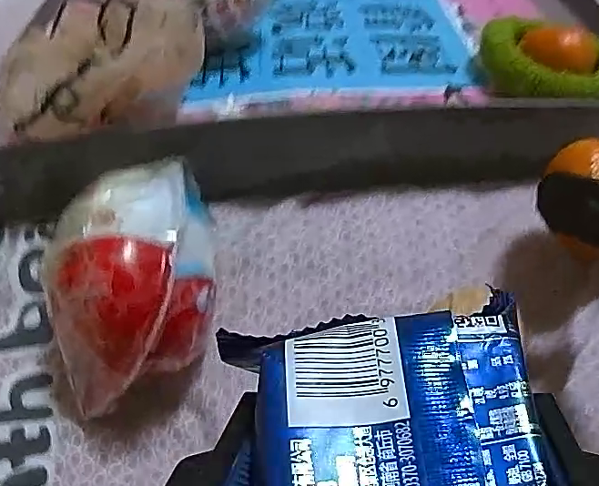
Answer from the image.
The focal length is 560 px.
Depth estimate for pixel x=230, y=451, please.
Roughly 94 mm.
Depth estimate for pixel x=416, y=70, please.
Roughly 259 mm.
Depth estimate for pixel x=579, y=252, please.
Roughly 184 mm.
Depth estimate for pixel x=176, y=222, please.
Roughly 147 mm.
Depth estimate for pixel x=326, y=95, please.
Roughly 244 mm.
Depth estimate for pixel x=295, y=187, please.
Roughly 211 mm.
